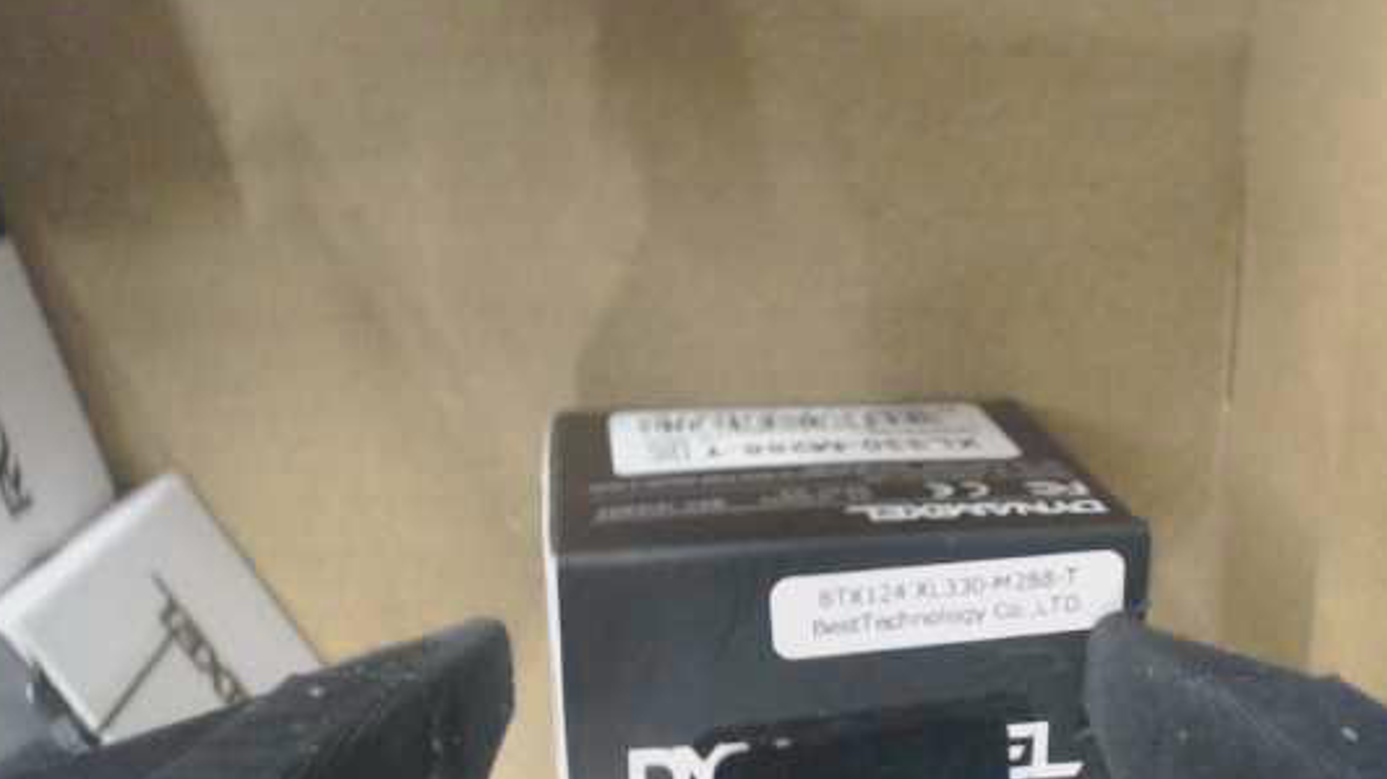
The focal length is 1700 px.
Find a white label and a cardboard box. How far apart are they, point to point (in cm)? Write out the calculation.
White label: at (1020, 597), depth ≈ 15.9 cm
Cardboard box: at (35, 480), depth ≈ 19.0 cm
Difference across the image ≈ 10.7 cm
Depth difference = 19.0 − 15.9 = 3.1 cm
Straight-line distance = √(difference across the image² + depth difference²) = √(10.7² + 3.1²) = 11.1 cm
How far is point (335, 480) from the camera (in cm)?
20.9
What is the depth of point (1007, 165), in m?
0.196
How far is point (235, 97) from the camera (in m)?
0.192
